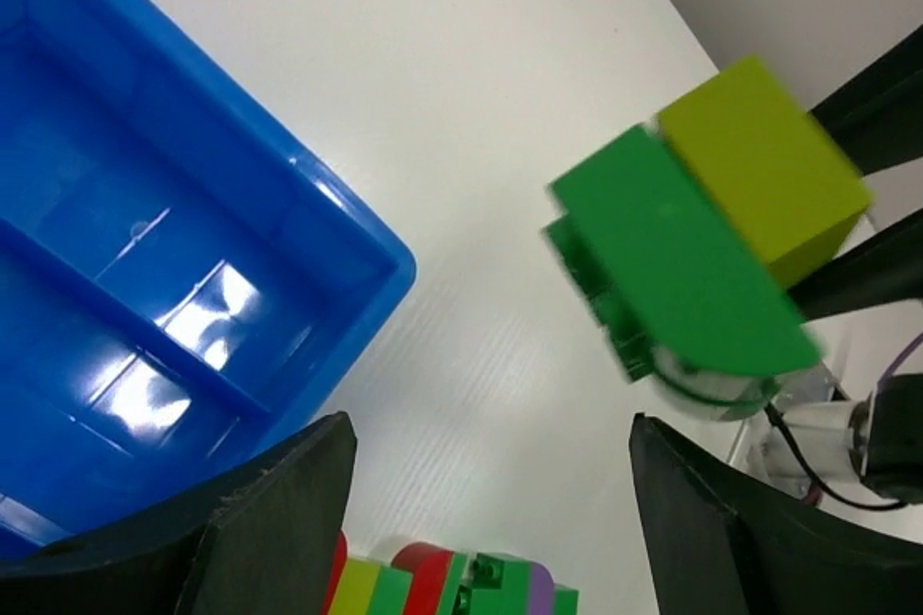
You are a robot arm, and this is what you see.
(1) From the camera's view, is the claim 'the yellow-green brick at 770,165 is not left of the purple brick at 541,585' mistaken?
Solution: no
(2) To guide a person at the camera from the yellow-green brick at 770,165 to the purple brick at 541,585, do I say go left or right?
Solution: left
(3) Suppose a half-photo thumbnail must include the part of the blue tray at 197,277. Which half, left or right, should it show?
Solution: left
